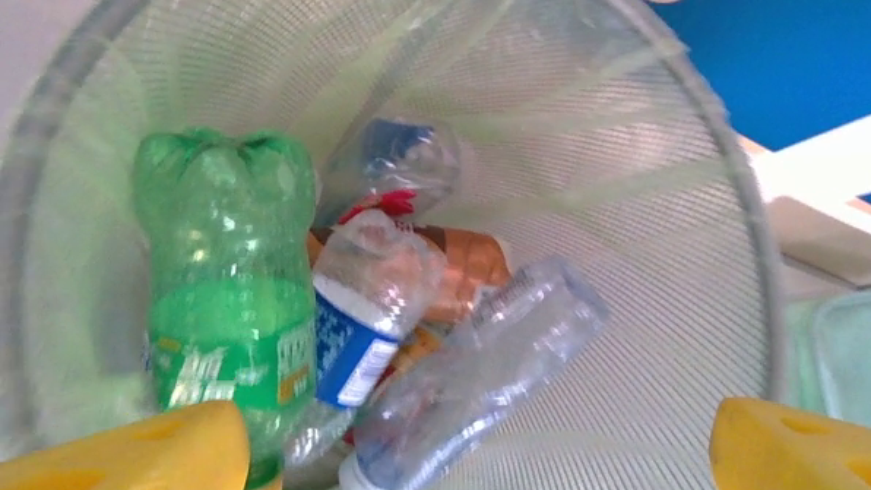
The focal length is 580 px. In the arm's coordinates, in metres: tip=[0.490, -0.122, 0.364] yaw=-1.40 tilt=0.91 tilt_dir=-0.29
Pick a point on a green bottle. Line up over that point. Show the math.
Green bottle: at (227, 290)
Spot straight below the gripper: (287, 423)
Gap right in the picture ≈ -0.029 m
Gap up in the picture ≈ 0.043 m
Picture right, in the arm's axes = (cos(yaw), sin(yaw)) = (cos(-1.40), sin(-1.40)) = (0.170, -0.985)
Picture up, in the arm's axes = (-sin(yaw), cos(yaw)) = (0.985, 0.170)
Move = gap right × picture right + gap up × picture up = -0.029 × (0.170, -0.985) + 0.043 × (0.985, 0.170) = (0.037, 0.036) m
Target = tip + move = (0.490, -0.122) + (0.037, 0.036) = (0.527, -0.086) m
Distance to move = √(0.037² + 0.036²) = 0.052 m
Lined up to begin with (within 0.02 m)? 0.052 ≥ 0.02, so no
